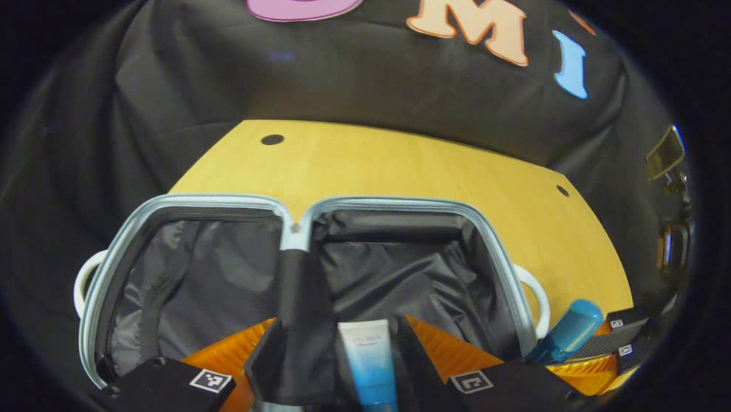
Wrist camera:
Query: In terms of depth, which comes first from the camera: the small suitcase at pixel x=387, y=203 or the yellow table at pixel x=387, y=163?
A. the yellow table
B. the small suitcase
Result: B. the small suitcase
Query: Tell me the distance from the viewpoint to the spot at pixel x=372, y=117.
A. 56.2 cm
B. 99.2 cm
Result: A. 56.2 cm
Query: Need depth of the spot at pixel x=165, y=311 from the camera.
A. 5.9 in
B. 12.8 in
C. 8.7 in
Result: A. 5.9 in
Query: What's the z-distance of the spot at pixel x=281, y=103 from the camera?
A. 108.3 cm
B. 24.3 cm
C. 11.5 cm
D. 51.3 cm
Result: D. 51.3 cm
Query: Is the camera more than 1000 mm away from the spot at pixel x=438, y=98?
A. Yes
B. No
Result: B. No
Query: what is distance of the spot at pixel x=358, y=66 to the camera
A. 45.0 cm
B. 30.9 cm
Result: A. 45.0 cm
